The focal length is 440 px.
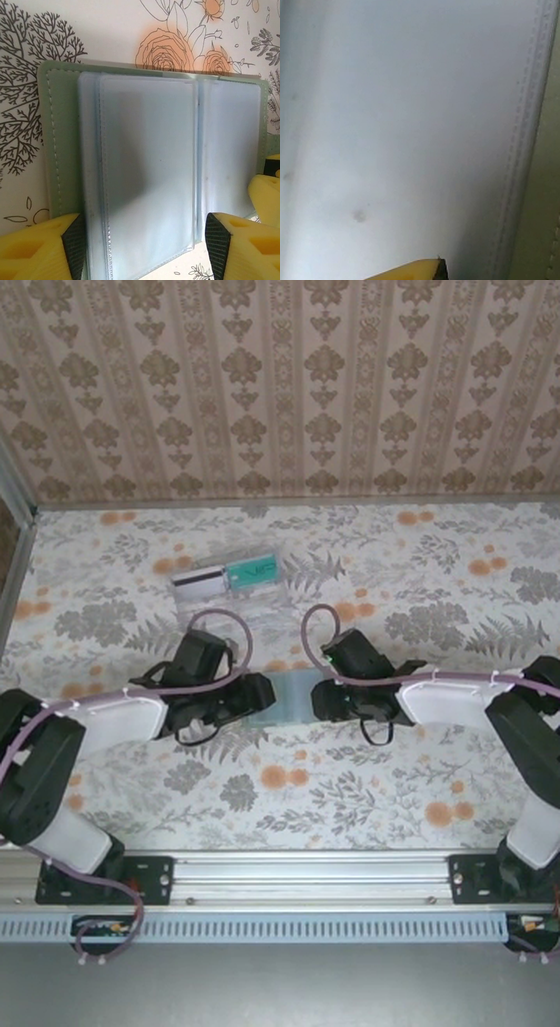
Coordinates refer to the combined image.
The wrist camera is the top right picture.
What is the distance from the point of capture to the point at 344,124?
0.110 metres

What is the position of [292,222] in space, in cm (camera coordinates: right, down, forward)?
(-3.1, 2.1, 11.9)

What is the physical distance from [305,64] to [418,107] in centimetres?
3.4

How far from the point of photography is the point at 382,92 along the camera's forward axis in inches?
4.13

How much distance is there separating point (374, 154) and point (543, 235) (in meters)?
0.044

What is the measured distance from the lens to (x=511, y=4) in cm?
9.1

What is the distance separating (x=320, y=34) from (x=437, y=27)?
0.104 feet

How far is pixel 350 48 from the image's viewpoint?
0.109m

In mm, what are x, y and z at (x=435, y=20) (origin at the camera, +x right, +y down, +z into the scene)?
(3, -27, 99)

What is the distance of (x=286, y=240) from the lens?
0.393 ft

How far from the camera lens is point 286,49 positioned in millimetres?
118

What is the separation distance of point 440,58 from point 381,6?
0.020m

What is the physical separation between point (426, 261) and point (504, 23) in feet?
0.172

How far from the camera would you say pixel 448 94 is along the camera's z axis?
0.097m

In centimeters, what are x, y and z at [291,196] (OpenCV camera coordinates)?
(-3.2, 1.4, 11.8)

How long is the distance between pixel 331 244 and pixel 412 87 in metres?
0.044

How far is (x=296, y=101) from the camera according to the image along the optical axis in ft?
0.383

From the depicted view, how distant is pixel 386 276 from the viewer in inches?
3.33

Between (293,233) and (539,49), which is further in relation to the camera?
(293,233)

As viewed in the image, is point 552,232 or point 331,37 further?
point 331,37
